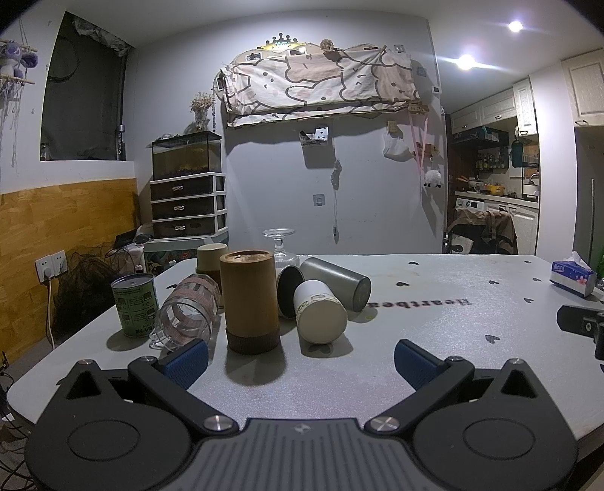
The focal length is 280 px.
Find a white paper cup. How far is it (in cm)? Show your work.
Location: (321, 317)
Endpoints: (295, 315), (343, 307)
Size in the image = √((343 − 295)² + (315 − 307)²) = 49 px
Real size ≈ 6.2 cm
Depth = focal length × real size ÷ size in the image = 280 × 6.2 ÷ 49 = 35.4 cm
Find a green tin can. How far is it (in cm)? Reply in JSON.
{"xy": [135, 295], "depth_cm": 36.9}
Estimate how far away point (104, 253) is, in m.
1.104
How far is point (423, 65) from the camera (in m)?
1.075
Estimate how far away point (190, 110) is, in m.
1.239
